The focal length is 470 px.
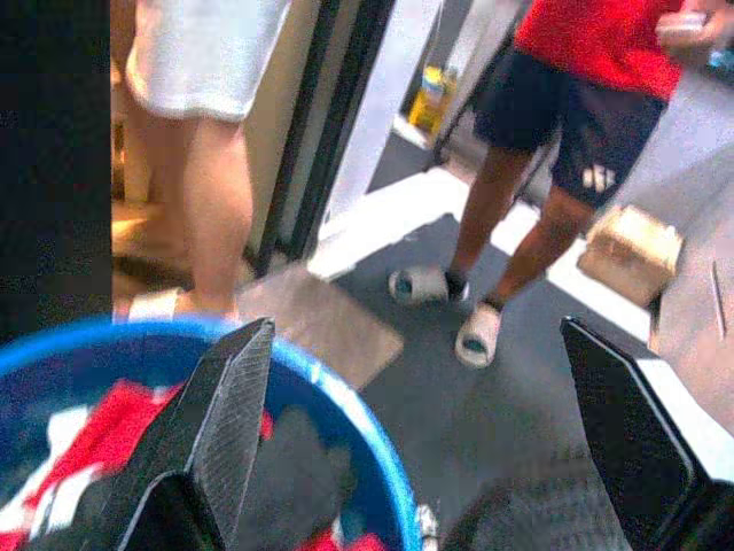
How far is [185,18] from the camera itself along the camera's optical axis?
0.51 metres

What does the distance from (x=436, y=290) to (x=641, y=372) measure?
1.19m

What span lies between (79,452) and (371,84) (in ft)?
2.95

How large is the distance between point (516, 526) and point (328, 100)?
2.849 ft

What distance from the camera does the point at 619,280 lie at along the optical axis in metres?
1.60

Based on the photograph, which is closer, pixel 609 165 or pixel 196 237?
pixel 196 237

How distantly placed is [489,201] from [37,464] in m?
1.03

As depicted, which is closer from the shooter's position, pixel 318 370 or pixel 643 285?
pixel 318 370

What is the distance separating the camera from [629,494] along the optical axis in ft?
0.26

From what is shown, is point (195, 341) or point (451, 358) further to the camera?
point (451, 358)

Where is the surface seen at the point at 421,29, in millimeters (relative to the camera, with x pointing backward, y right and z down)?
(-1066, 123, -556)

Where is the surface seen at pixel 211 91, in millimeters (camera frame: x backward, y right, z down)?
(-581, -198, -225)

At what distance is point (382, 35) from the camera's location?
0.94 m

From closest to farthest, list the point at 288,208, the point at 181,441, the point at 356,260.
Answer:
1. the point at 181,441
2. the point at 288,208
3. the point at 356,260

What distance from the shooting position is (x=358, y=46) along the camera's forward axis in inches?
36.77

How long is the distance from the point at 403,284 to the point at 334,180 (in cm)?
34.9

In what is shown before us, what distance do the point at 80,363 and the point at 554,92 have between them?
96.0 cm

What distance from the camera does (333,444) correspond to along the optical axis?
0.35 meters

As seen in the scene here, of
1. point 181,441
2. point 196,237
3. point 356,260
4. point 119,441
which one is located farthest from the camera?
point 356,260

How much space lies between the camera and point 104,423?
0.33 metres

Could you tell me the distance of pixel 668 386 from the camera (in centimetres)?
7.7

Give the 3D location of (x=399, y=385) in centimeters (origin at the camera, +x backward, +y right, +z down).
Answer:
(-101.0, 6.8, 25.2)

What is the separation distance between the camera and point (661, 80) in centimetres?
84.0
